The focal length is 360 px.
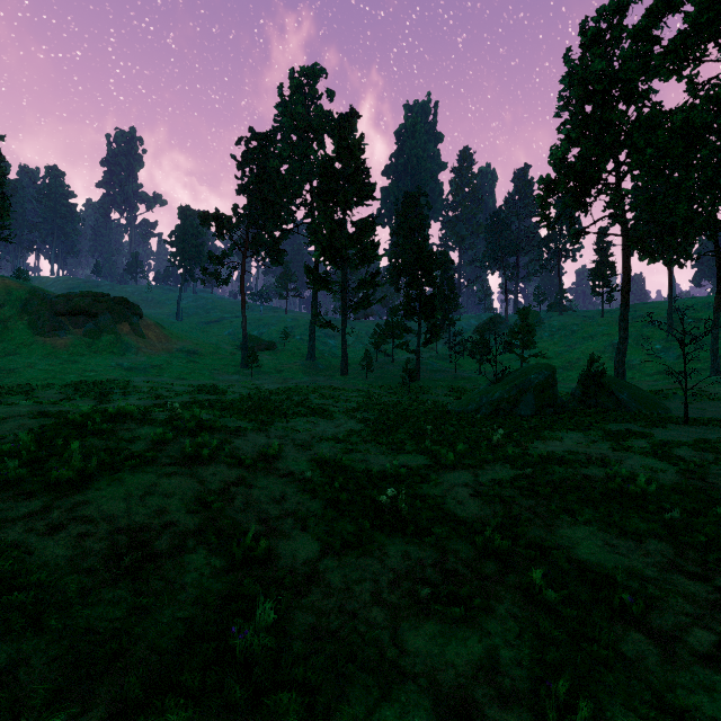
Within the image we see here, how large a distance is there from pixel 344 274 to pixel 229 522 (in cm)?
4062

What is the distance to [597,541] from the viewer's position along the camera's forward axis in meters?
6.81

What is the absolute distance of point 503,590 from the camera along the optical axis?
5.39 meters

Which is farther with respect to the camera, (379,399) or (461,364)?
(461,364)

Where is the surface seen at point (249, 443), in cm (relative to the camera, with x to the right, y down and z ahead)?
(-360, 269, 1170)

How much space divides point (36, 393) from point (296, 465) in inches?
1101

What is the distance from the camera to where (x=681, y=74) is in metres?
20.9

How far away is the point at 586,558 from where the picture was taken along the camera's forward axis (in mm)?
6250

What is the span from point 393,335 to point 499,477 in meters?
44.9

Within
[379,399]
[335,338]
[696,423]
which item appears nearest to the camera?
[696,423]

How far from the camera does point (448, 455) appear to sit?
11.9 m

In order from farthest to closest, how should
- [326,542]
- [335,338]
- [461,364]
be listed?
[335,338], [461,364], [326,542]

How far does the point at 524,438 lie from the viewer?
15.4 metres

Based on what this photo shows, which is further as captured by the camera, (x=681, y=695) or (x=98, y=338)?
(x=98, y=338)

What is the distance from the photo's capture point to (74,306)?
44.5 meters

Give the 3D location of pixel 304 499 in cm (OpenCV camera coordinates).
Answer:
(-134, 334, 866)

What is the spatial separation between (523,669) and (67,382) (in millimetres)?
37774

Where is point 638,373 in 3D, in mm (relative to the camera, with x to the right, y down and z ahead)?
(31462, 1468, 40844)

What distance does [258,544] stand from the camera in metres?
6.20

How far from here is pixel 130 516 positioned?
5836 millimetres

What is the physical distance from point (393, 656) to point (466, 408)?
19.8m

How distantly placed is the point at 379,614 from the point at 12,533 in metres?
5.17

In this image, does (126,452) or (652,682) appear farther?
(126,452)
